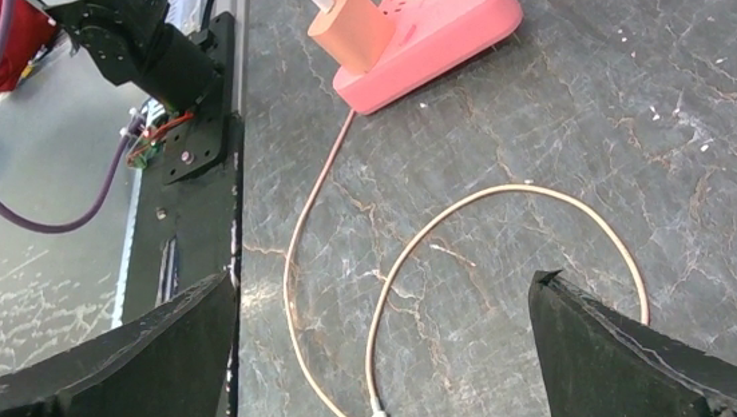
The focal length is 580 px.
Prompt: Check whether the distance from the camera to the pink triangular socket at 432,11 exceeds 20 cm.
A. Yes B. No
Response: A.

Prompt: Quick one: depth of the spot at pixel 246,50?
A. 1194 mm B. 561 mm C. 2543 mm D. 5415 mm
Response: B.

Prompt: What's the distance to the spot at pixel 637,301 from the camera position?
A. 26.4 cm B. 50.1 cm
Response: A.

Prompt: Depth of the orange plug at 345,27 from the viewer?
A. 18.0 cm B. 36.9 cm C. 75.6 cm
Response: B.

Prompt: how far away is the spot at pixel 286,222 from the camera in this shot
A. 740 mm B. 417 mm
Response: B.

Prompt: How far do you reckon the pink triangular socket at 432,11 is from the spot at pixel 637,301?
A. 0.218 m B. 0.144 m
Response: A.

